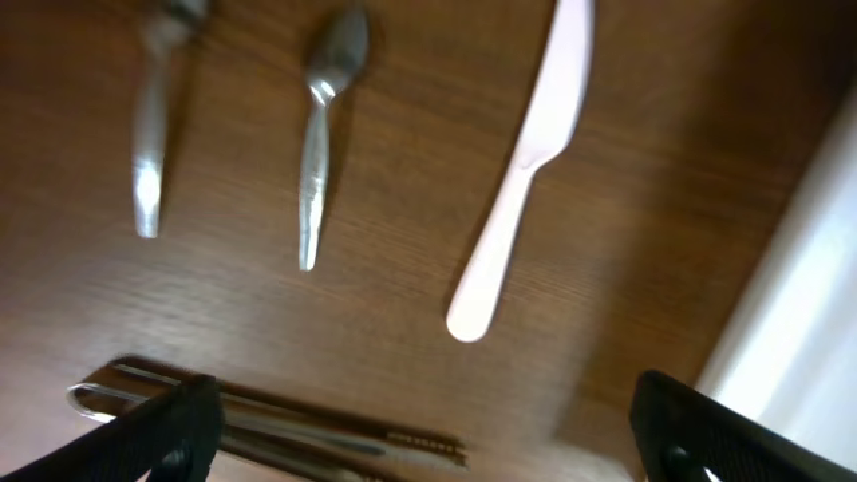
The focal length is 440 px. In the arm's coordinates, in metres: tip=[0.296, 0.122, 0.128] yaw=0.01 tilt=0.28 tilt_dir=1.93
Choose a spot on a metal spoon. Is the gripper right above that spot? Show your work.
Metal spoon: pixel (338, 60)
Spot straight below the gripper: (453, 256)
Offset right in the image: about -0.057 m
Offset up in the image: about 0.096 m
Image right, in the arm's axes = (cos(yaw), sin(yaw)) = (cos(0.01), sin(0.01)) = (1.000, 0.010)
Image up, in the arm's axes = (-sin(yaw), cos(yaw)) = (-0.010, 1.000)
Move = offset right * image right + offset up * image up = -0.057 * (1.000, 0.010) + 0.096 * (-0.010, 1.000) = (-0.058, 0.095) m
Goal = tip + move = (0.296, 0.122) + (-0.058, 0.095) = (0.238, 0.217) m
Length of the move = sqrt((-0.058)^2 + 0.095^2) = 0.111 m
Lined up (within 0.02 m)? 0.111 >= 0.02, so no
